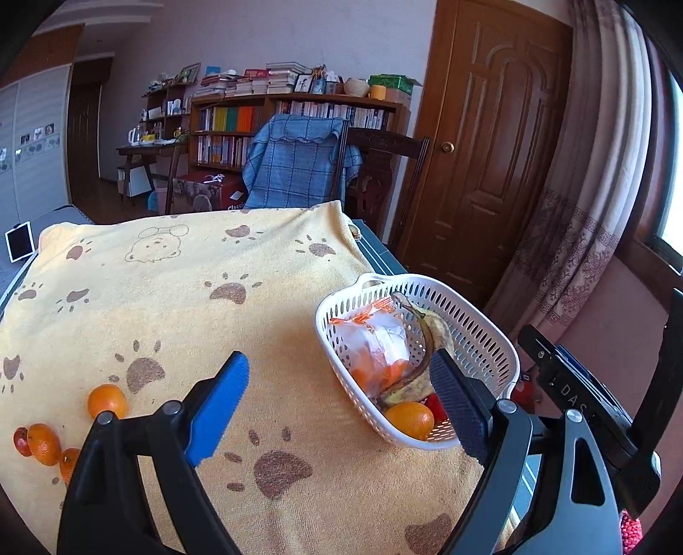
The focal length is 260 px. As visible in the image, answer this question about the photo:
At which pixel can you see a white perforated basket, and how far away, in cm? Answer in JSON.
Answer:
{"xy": [478, 328], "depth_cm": 24.4}

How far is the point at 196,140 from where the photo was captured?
1676 millimetres

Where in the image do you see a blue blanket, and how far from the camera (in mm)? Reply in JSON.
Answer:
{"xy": [299, 162], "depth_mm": 1232}

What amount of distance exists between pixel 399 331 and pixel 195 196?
163.9cm

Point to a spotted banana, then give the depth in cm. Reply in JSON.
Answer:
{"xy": [440, 328], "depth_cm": 25.7}

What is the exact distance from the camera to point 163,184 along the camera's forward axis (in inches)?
91.24

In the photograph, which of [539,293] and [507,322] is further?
[507,322]

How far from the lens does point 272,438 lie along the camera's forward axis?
0.182m

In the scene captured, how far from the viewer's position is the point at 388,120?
115.7cm

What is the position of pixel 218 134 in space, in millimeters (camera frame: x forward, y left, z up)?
(1579, 897, 1093)

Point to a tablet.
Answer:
(19, 245)

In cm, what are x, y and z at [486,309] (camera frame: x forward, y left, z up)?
(138.8, -88.0, -16.5)

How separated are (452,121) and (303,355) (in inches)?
58.02

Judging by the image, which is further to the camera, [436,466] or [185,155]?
[185,155]

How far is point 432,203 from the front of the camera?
4.693ft

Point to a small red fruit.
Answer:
[435,405]

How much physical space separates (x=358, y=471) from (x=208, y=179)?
1733 millimetres

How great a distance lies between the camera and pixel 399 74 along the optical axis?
1.120 meters

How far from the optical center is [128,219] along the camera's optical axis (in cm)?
198.0

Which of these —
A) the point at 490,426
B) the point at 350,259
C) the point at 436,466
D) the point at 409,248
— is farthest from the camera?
the point at 409,248

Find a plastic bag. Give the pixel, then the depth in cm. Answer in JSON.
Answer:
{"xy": [375, 341], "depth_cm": 22.1}

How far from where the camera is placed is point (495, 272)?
142.4 centimetres

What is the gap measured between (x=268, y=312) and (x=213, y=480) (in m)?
0.192
